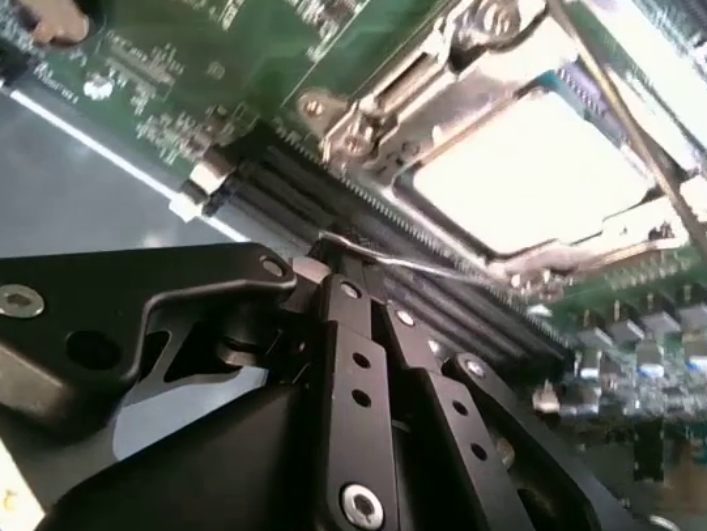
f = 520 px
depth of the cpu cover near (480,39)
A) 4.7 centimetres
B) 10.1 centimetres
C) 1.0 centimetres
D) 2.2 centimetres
B
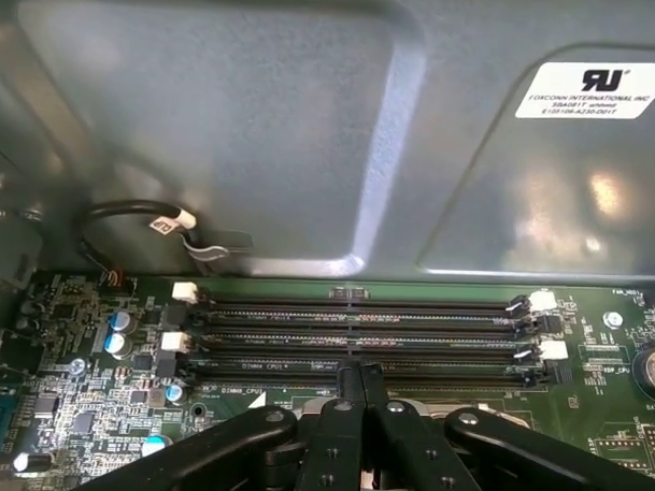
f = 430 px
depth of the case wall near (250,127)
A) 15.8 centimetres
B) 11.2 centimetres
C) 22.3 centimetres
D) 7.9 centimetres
B
